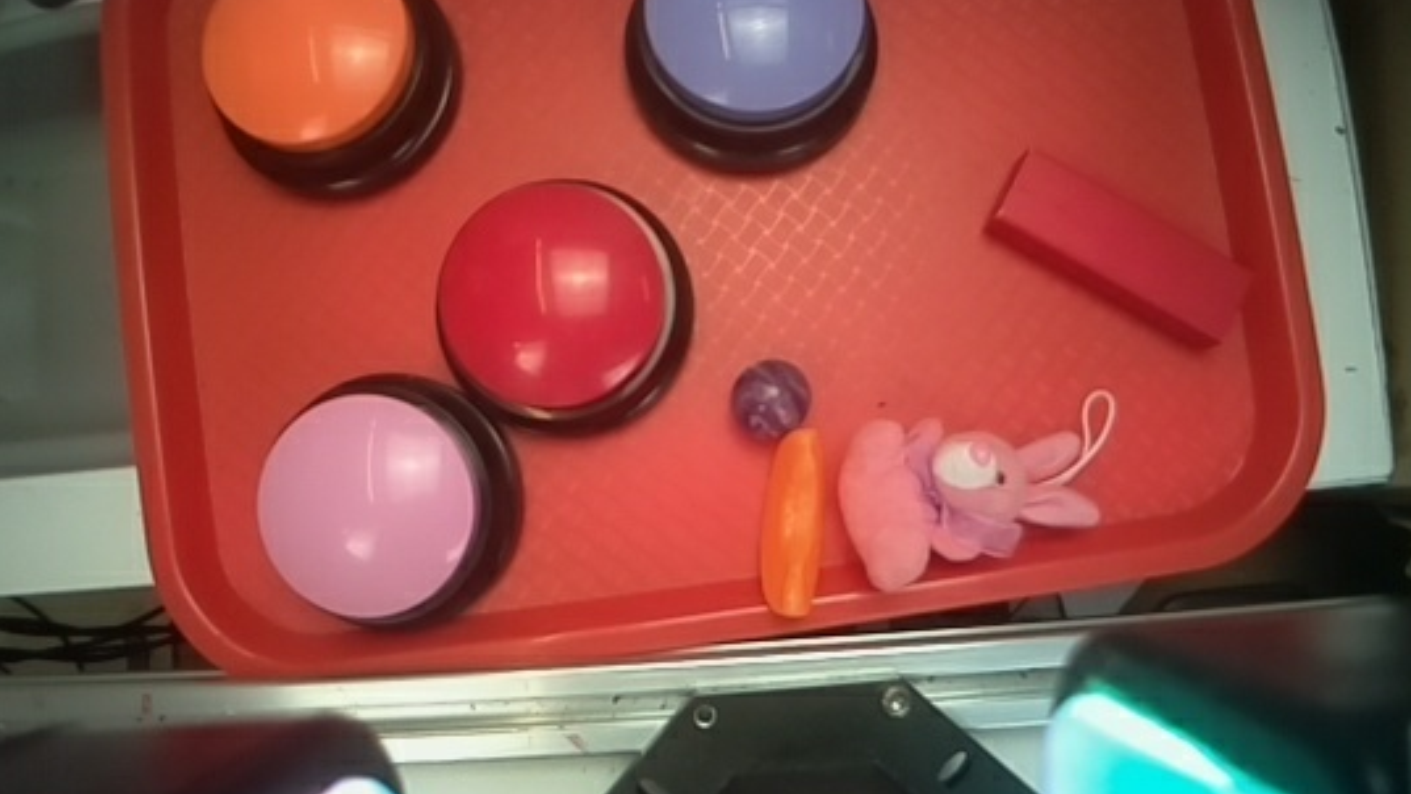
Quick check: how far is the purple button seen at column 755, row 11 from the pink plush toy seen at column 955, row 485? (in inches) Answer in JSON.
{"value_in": 6.2}
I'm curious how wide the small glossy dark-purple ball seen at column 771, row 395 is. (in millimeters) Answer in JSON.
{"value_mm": 25}
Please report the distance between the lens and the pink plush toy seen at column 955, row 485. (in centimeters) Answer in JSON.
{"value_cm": 27.1}
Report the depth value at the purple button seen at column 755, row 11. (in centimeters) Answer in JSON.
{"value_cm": 26.3}
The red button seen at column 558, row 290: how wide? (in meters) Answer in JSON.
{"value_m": 0.075}
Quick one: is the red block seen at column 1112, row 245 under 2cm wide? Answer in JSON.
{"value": false}
